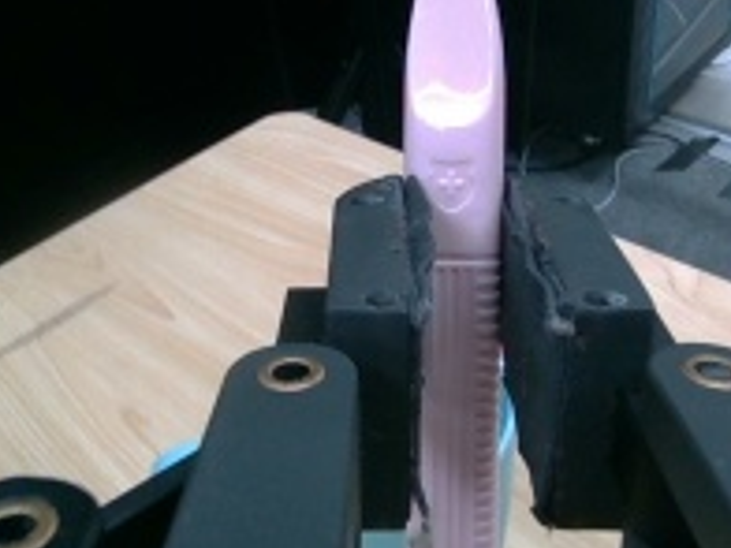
* **front-most of the point at (x=568, y=16), the point at (x=16, y=124):** The point at (x=16, y=124)
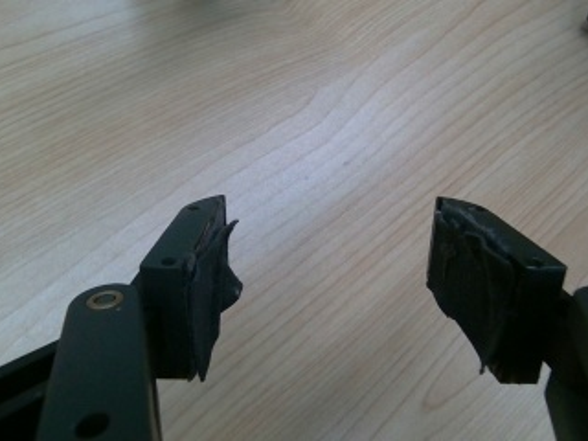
* **front-most of the point at (x=350, y=210), the point at (x=177, y=357):** The point at (x=177, y=357)
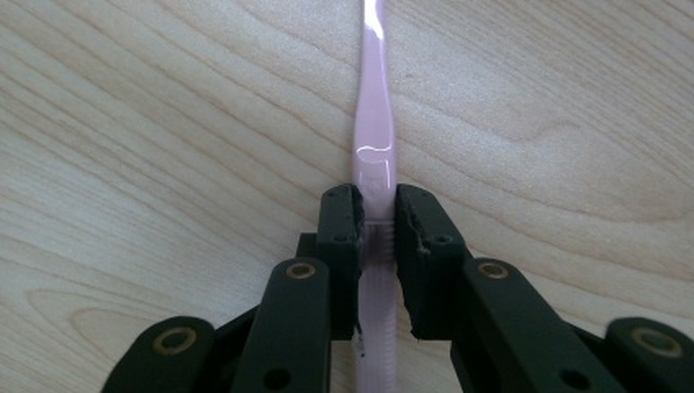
* **front-most of the point at (x=329, y=254), the point at (x=202, y=297):** The point at (x=329, y=254)
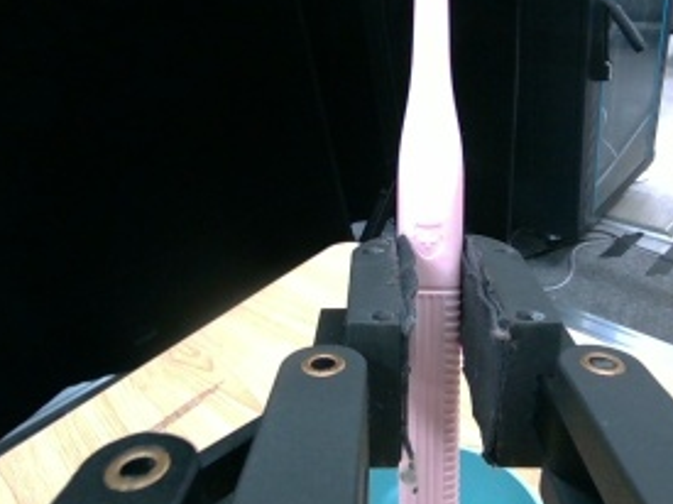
* **front-most of the point at (x=515, y=245), the point at (x=118, y=404):** The point at (x=118, y=404)
